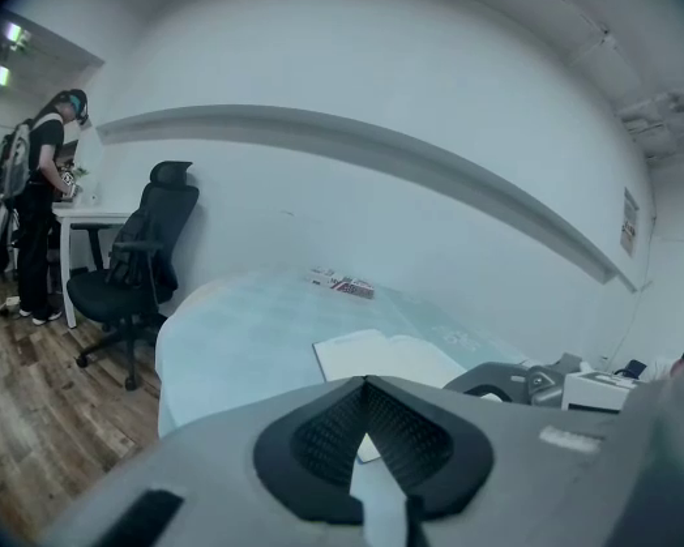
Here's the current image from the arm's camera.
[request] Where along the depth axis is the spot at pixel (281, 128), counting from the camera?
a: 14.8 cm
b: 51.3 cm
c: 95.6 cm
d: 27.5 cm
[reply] c
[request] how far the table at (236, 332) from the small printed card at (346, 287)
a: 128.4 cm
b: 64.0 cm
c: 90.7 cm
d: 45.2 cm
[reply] d
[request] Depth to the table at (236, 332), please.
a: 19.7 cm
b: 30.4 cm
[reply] b
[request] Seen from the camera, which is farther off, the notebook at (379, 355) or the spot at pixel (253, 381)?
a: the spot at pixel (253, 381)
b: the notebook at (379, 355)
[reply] b
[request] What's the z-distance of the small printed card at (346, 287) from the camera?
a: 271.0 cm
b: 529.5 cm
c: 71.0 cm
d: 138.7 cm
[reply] c
